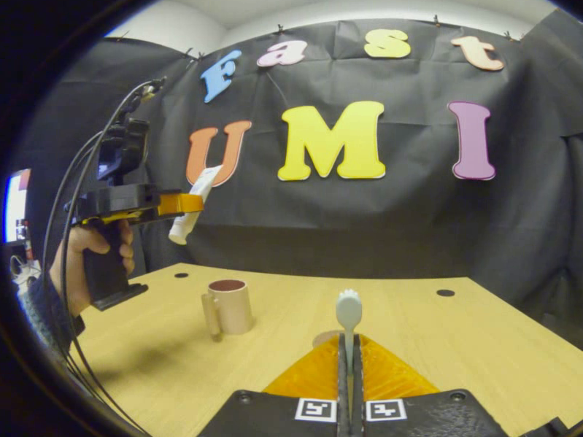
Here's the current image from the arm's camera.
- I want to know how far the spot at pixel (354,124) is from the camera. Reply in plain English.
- Around 70.3 cm.
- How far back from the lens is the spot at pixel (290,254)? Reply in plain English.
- Around 80.1 cm.
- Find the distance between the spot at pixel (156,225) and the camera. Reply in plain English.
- I'd estimate 99.1 cm.
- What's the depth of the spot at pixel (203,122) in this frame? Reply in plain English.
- I'd estimate 95.8 cm.
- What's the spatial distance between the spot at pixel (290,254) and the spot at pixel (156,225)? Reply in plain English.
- The distance is about 68.9 cm.
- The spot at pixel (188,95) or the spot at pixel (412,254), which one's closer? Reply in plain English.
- The spot at pixel (412,254) sits closer.
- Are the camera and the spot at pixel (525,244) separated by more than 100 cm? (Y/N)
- N
